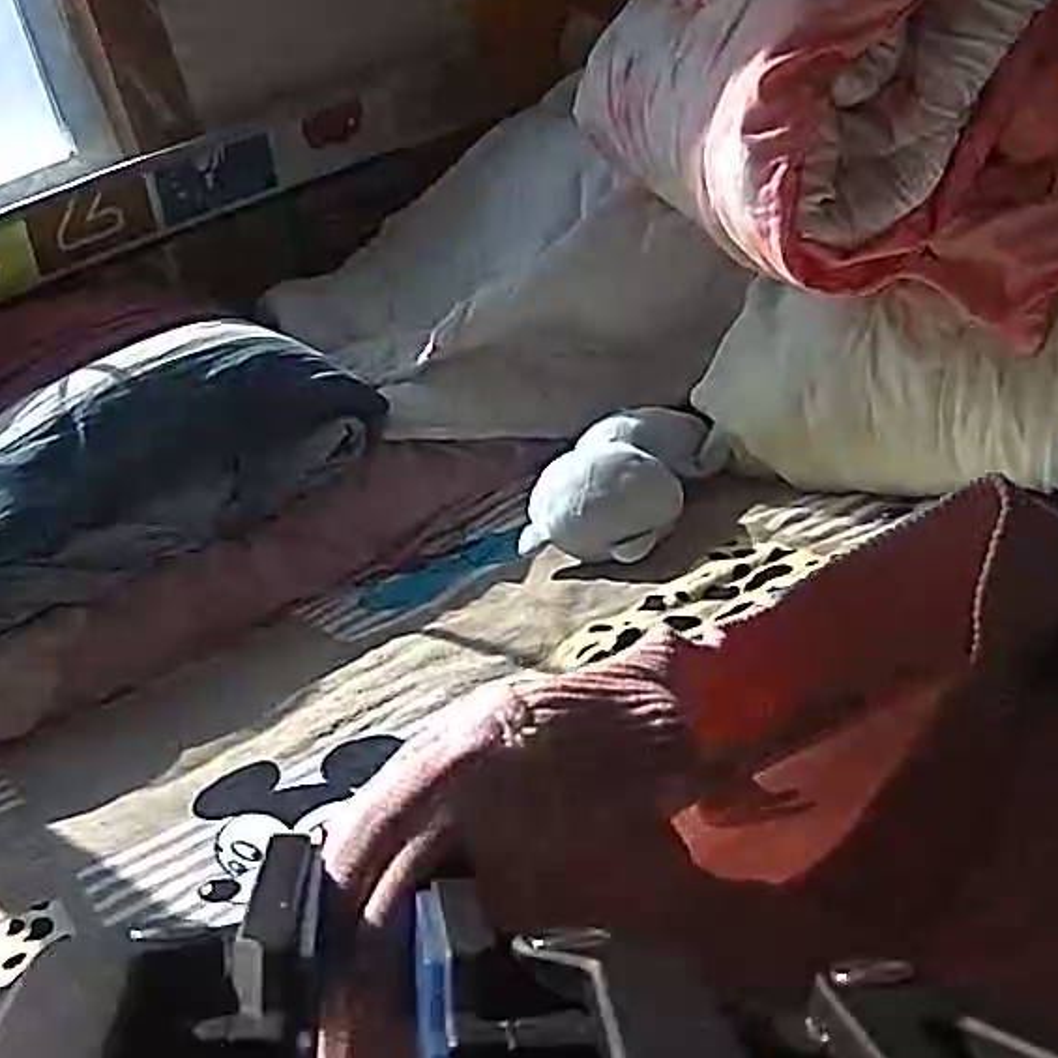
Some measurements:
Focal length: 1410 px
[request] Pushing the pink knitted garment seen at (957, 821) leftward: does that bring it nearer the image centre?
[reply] yes
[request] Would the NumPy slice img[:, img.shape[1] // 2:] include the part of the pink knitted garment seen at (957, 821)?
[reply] yes
